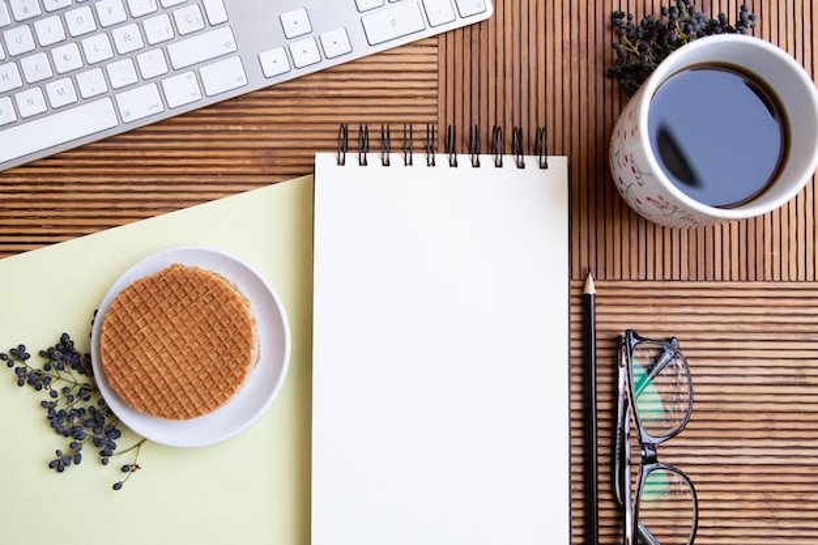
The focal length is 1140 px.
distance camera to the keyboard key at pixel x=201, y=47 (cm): 68.2
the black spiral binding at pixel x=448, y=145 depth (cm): 67.9
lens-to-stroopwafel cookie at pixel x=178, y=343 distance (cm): 66.8
